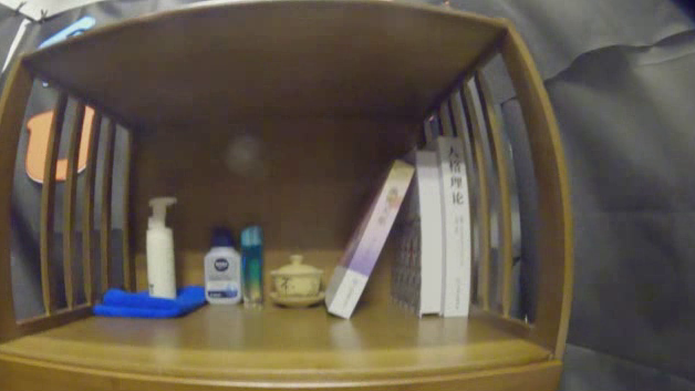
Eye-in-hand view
**Question:** Please tell me the depth of the point at (273, 337) as seen from the camera. I need it in mm. Roughly is fine.
**Answer:** 323

**Question:** Is the point at (141, 88) nearer than 1000 millimetres to the camera or not?
**Answer:** yes

**Question:** How far does the point at (328, 81) lie from the point of view of this shot, in mm? Roughly is fine.
**Answer:** 494

**Question:** the point at (155, 73) vs the point at (221, 361), which is further away
**Answer:** point at (155, 73)

**Question:** Is the point at (515, 247) located more distant from the camera compared to the point at (311, 151)?
**Answer:** yes

**Question:** How far apart, point to point, are the point at (328, 81) and the point at (221, 361), in mm? Roughly is fine.
**Answer:** 433

**Question:** Report the point-to-point distance between the point at (311, 151) and the point at (141, 88). I need it in mm. Roughly is fine.
**Answer:** 307

